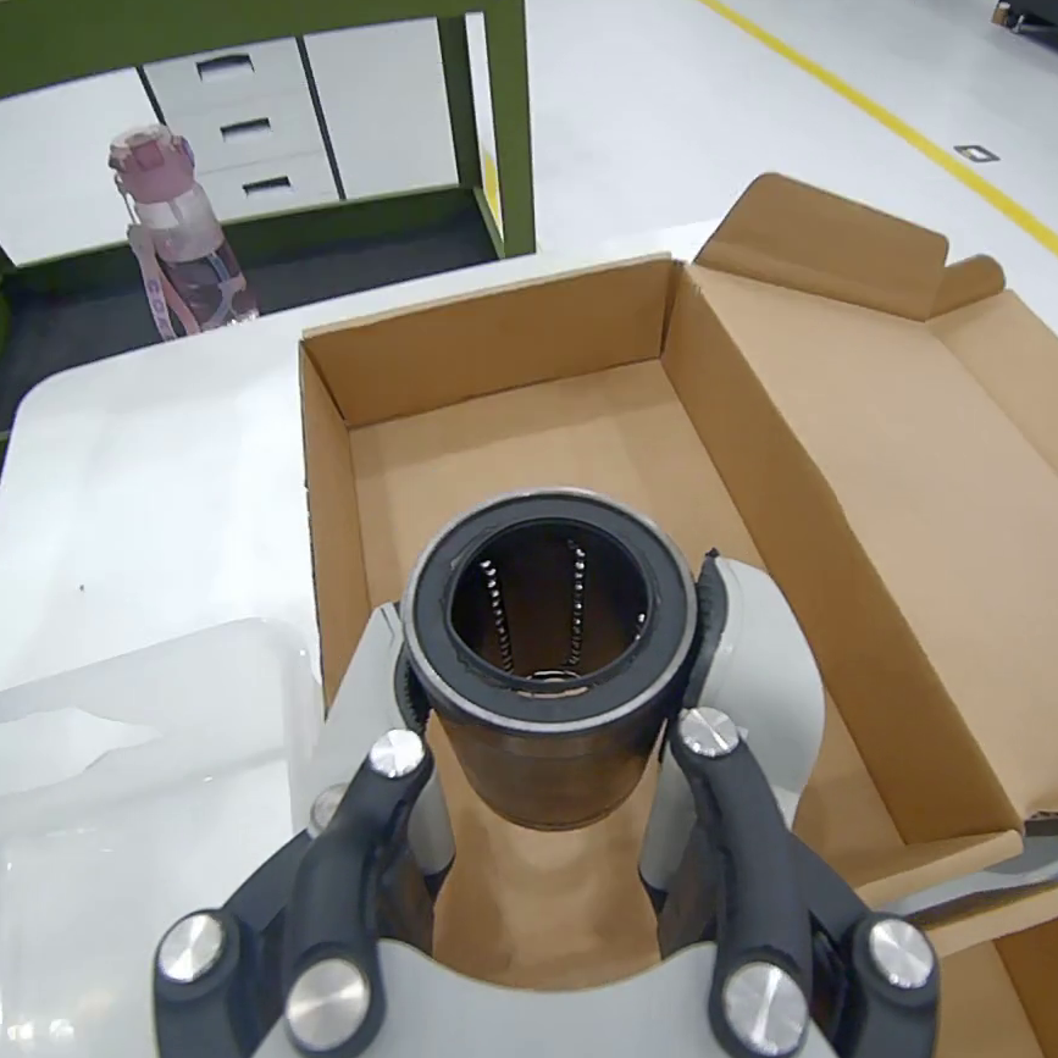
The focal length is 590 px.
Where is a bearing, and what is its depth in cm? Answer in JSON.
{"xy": [546, 766], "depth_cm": 10.7}
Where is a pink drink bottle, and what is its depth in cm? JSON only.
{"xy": [179, 251], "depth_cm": 61.0}
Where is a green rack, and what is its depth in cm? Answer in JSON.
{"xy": [179, 31], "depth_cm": 35.0}
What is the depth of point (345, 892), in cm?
6.9
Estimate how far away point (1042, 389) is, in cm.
35.2
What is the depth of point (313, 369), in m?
0.311
